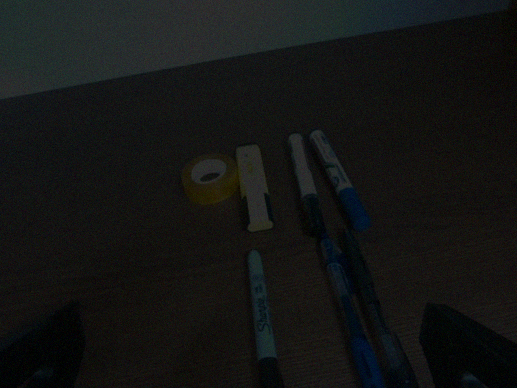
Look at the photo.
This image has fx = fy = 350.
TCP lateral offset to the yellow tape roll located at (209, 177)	4.7 cm to the left
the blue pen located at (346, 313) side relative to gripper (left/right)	right
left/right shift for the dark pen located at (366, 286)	7.7 cm to the right
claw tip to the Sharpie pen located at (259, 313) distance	14.8 cm
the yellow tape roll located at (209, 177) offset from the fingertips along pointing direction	24.8 cm
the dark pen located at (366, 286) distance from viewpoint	24.5 cm
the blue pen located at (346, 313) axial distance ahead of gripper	10.9 cm
